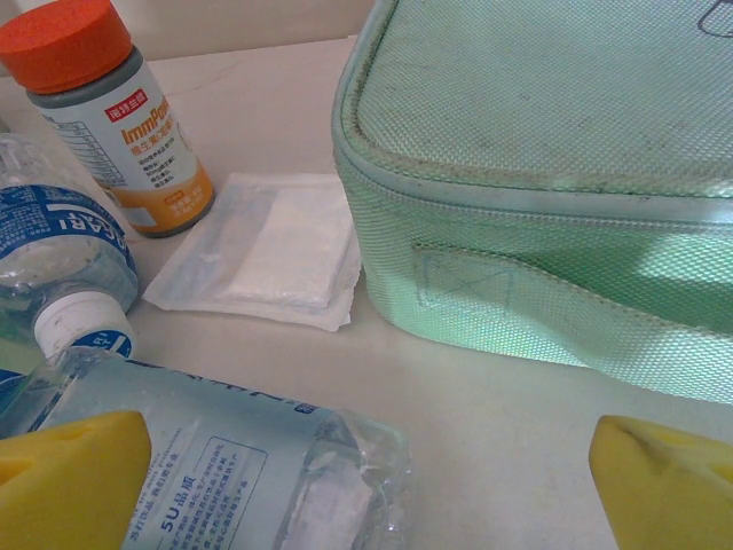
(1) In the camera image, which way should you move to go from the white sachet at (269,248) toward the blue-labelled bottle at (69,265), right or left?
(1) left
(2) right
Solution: 1
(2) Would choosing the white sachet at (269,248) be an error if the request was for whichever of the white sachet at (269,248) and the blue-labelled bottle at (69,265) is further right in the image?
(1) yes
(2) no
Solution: 2
